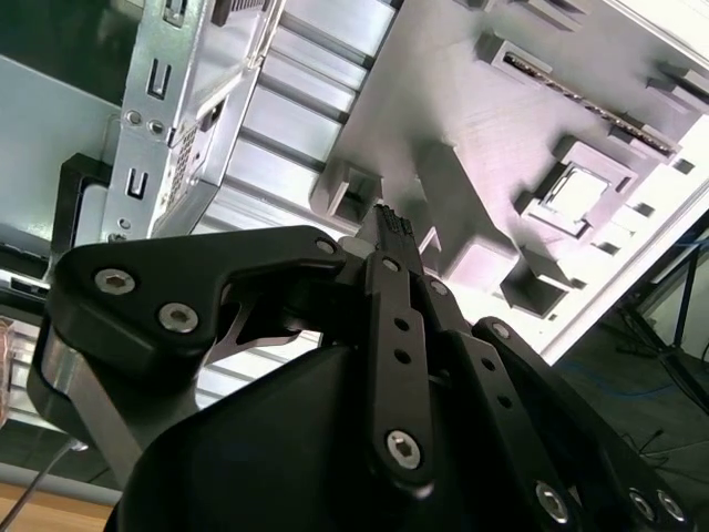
Input: How much is the distance from pixel column 163, row 188 to pixel column 661, row 420, in cm?
Output: approx. 221.4 cm
Input: pixel column 163, row 188 further than 32 cm from cam
(Y/N)
Output: N
Input: How far from the camera would you say pixel column 661, row 420 is, in cm?
Output: approx. 178.6 cm
Input: Distance of pixel column 68, row 304 from the lens, in cm?
Output: approx. 7.0 cm
Input: From this vantage point, how far off is pixel column 582, row 45, in cm?
Output: approx. 27.5 cm
Input: What is the distance between the camera and pixel column 150, row 296, in cm?
Output: approx. 7.6 cm
Input: Tell me how far into the scene pixel column 224, row 385 sits, measured from the camera. Give it in cm.
Output: approx. 45.4 cm
Input: Pixel column 172, row 354 is how far from the camera, in cm?
Output: approx. 6.9 cm
